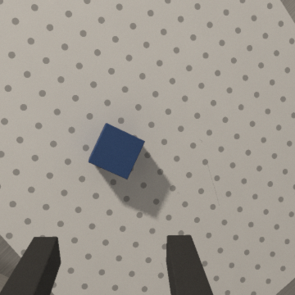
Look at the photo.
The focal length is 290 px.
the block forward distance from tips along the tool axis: 10.9 centimetres
